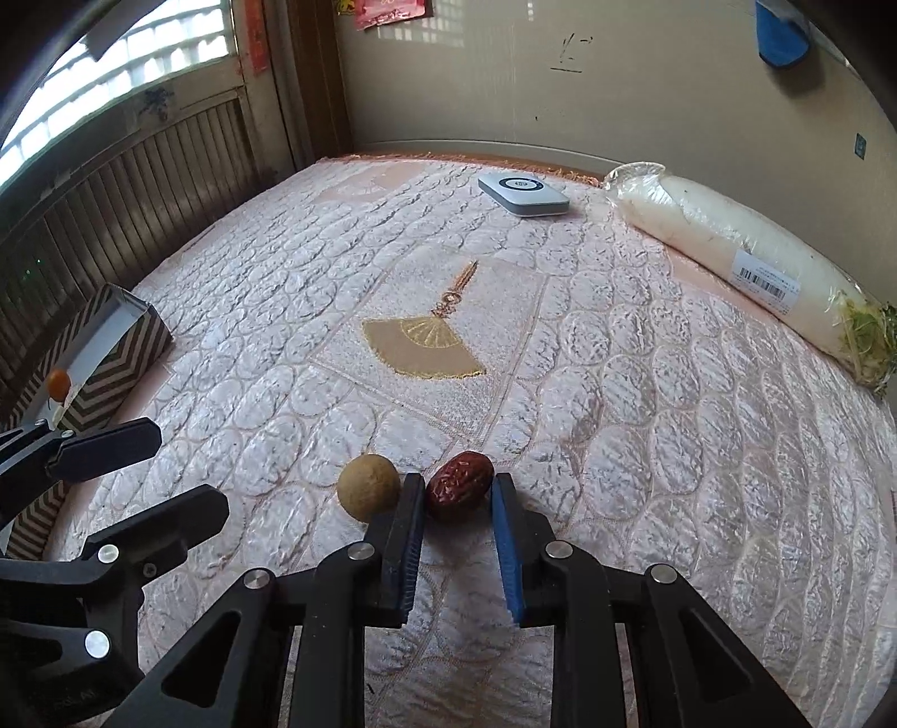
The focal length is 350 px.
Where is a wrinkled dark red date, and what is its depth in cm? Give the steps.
Pixel: (459, 486)
Endpoints: (431, 515), (488, 458)
Size in the image = √((488 - 431)² + (515 - 458)²) = 81 px
Physical size ≈ 2.8 cm
Depth = focal length · physical size / size in the image = 350 · 2.8 / 81 = 12.1 cm
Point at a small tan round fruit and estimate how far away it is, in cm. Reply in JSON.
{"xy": [369, 486], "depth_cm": 11.3}
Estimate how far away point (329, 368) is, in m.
0.17
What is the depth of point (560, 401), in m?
0.15
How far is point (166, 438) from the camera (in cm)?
14.9
